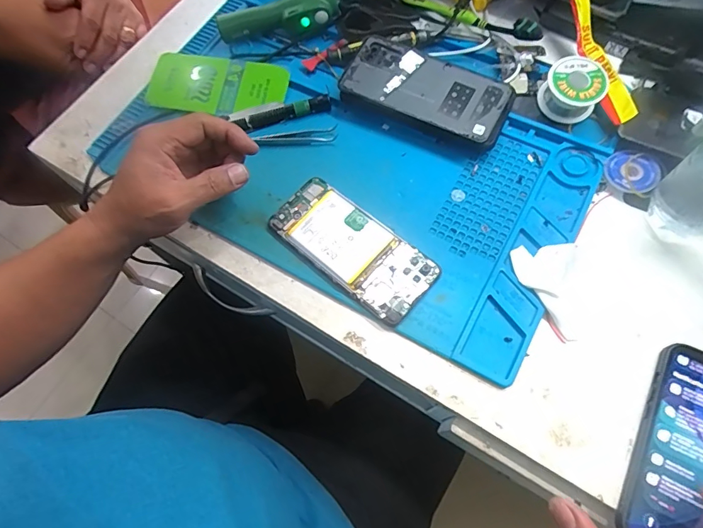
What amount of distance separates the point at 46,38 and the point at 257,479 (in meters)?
0.630

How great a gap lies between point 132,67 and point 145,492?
474 mm

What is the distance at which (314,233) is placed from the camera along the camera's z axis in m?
0.393

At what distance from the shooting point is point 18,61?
577mm

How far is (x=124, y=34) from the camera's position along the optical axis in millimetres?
608

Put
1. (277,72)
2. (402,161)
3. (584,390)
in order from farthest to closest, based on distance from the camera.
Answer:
(277,72) > (402,161) > (584,390)

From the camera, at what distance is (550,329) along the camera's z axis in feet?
1.152

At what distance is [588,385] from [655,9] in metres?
0.397

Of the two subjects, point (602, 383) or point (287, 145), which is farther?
point (287, 145)

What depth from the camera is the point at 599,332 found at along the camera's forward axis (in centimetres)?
34.7

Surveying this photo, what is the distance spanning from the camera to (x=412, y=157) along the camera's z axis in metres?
0.427

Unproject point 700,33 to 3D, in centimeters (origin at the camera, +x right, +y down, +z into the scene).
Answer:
(35.6, -23.6, 43.6)

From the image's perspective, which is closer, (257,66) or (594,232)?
(594,232)

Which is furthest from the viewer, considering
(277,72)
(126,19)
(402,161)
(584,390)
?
(126,19)

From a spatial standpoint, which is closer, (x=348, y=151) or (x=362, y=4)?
(x=348, y=151)

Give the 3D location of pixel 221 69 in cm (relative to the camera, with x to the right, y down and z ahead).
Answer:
(-15.0, -22.4, 49.2)

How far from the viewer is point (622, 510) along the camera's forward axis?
0.294m

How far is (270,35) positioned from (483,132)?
0.937 ft

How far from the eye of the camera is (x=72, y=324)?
413mm

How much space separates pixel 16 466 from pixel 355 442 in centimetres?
31.9

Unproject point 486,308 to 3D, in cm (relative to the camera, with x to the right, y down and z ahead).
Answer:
(11.4, 3.7, 36.0)

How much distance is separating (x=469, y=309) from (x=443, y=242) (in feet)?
0.216

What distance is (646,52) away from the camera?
44.7cm
